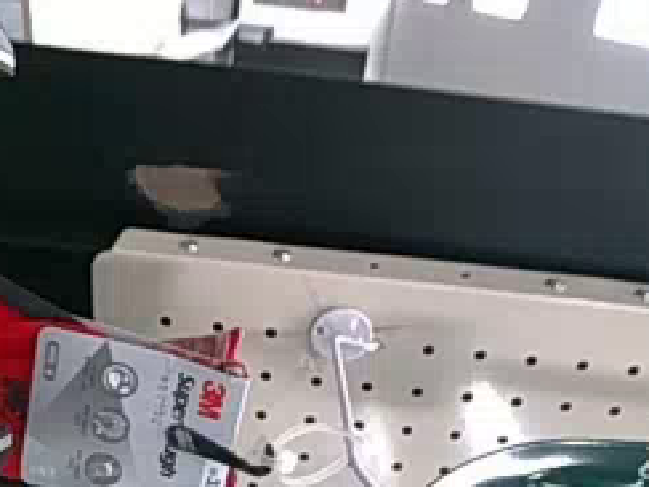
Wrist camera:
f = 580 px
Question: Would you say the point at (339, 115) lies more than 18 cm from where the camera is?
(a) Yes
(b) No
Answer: (a) Yes

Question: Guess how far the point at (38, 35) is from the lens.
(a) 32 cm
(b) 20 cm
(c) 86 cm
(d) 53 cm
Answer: (a) 32 cm

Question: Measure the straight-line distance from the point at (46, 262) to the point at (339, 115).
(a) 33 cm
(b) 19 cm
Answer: (b) 19 cm

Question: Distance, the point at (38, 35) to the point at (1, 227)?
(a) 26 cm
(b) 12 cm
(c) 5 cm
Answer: (b) 12 cm

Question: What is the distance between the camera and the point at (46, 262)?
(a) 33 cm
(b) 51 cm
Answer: (a) 33 cm

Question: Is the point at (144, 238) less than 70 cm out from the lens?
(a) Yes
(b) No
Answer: (a) Yes

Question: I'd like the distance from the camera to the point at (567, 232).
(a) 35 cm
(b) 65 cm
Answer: (a) 35 cm

